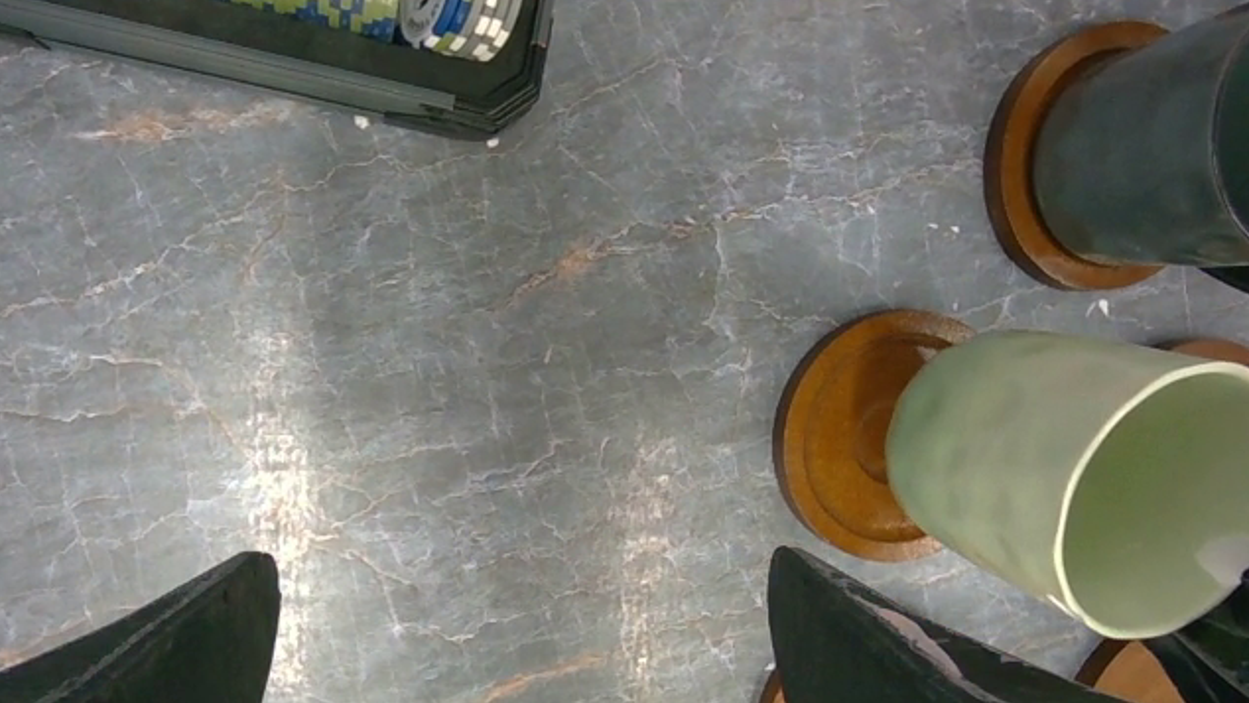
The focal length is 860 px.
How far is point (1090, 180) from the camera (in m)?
0.325
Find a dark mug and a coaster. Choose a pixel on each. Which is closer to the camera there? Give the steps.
Dark mug: pixel (1179, 134), depth ≈ 28.3 cm
Coaster: pixel (844, 459), depth ≈ 36.3 cm
Comparison: 28.3 < 36.3
Closer to the camera: dark mug
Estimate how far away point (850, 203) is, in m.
0.354
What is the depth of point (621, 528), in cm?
36.3
